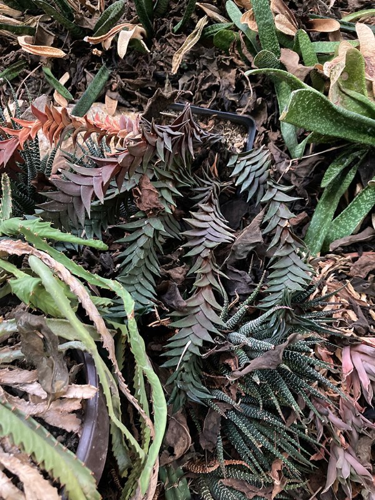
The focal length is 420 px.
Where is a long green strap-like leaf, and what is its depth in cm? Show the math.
Location: (151, 379)
Opposite edges: (119, 284), (144, 494)
Span in the image = sqrt((144 - 119)^2 + (494 - 284)^2) = 211 px
True span: about 14.6 cm
Depth = focal length * true span / span in the image = 420 * 14.6 / 211 = 29.1 cm
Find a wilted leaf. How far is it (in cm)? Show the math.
Location: (43, 353)
Opposite edges: (24, 312), (61, 393)
Span in the image = sqrt((61 - 24)^2 + (393 - 312)^2) = 89 px
True span: about 5.5 cm
Depth = focal length * true span / span in the image = 420 * 5.5 / 89 = 26.0 cm
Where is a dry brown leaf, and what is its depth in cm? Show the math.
Location: (267, 359)
Opposite edges: (230, 379), (302, 337)
Span in the image = sqrt((302 - 230)^2 + (379 - 337)^2) = 83 px
True span: about 6.2 cm
Depth = focal length * true span / span in the image = 420 * 6.2 / 83 = 31.4 cm
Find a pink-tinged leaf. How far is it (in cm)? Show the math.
Location: (331, 469)
Opposite edges: (327, 490), (335, 445)
Span in the image = sqrt((335 - 327)^2 + (490 - 445)^2) = 46 px
True span: about 4.2 cm
Depth = focal length * true span / span in the image = 420 * 4.2 / 46 = 38.3 cm
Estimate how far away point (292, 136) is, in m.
0.516
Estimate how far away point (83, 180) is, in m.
0.372
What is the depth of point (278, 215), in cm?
43.0
